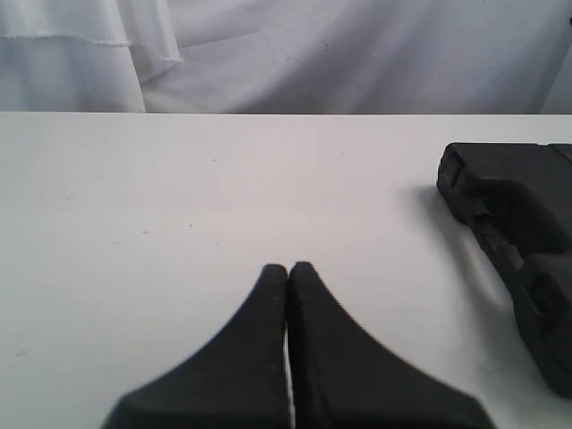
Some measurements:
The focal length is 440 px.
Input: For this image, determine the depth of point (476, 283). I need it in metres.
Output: 0.371
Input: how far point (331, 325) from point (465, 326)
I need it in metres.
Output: 0.291
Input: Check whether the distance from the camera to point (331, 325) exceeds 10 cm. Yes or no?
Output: No
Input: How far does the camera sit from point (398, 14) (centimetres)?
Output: 79.6
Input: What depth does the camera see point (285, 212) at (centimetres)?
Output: 45.6
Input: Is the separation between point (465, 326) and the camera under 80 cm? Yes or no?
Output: Yes
